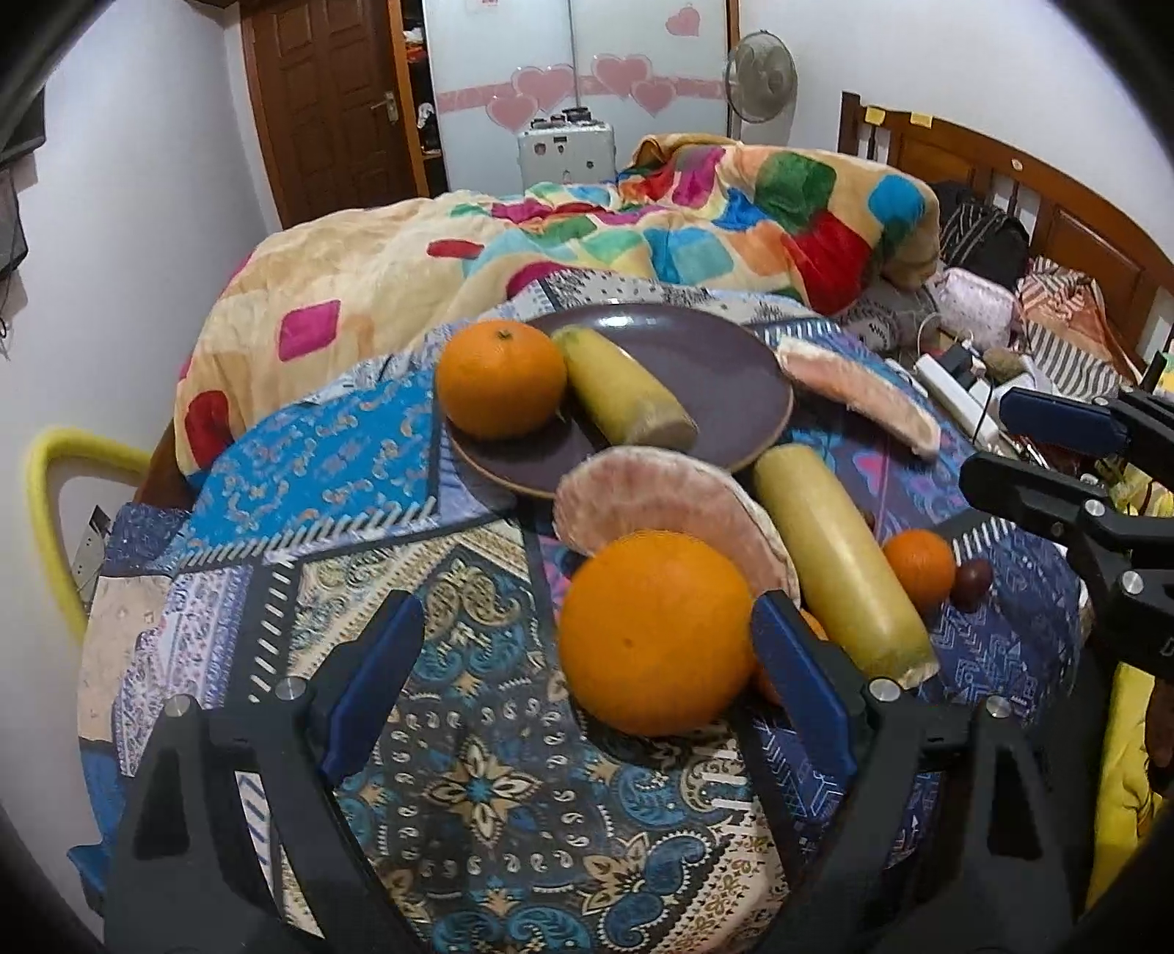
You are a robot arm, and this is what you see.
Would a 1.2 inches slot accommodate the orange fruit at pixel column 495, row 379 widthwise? Nope.
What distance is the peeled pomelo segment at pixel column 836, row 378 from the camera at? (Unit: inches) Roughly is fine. Around 9 inches.
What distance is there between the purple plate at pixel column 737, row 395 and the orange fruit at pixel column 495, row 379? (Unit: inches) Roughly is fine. Around 5 inches.
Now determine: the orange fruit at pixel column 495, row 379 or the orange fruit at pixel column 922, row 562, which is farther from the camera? The orange fruit at pixel column 495, row 379.
